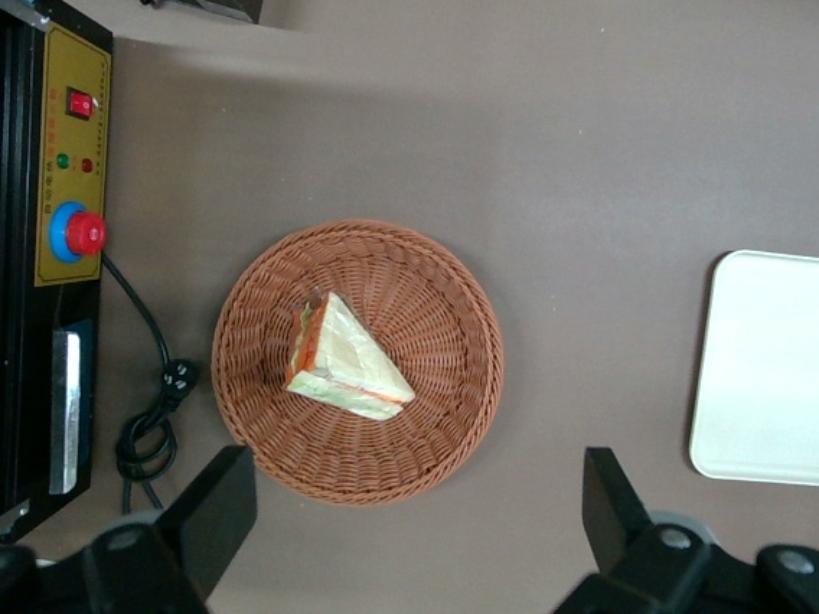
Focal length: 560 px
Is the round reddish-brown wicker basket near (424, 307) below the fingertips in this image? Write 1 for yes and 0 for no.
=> 0.
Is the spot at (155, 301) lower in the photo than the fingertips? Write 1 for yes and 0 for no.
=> 0.
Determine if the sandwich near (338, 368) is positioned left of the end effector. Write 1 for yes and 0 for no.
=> 1
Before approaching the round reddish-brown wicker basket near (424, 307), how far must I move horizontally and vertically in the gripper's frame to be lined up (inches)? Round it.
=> The gripper should go 1 inch to the left and 2 inches down.
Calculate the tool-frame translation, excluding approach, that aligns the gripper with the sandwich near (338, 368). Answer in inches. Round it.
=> The in-plane displacement from the gripper axis to the sandwich near (338, 368) amounts to 4 inches left and 3 inches down.
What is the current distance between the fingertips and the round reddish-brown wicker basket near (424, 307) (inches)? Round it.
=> The gap is 17 inches.
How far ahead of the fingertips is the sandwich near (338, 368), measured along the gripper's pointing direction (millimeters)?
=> It's 327 millimeters.
